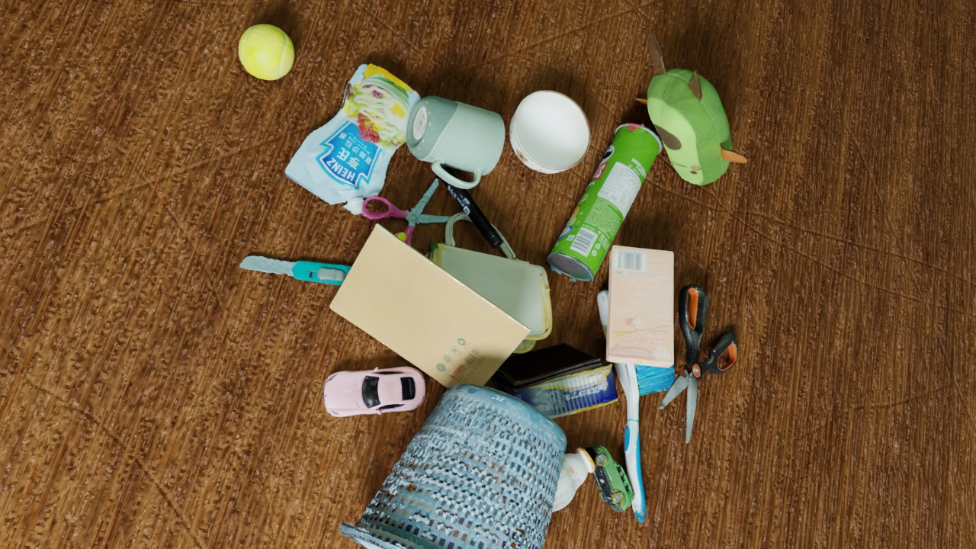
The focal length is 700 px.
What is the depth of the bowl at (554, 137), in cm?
96.5
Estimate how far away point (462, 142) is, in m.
0.853
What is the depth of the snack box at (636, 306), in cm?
92.0
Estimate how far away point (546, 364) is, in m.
0.870
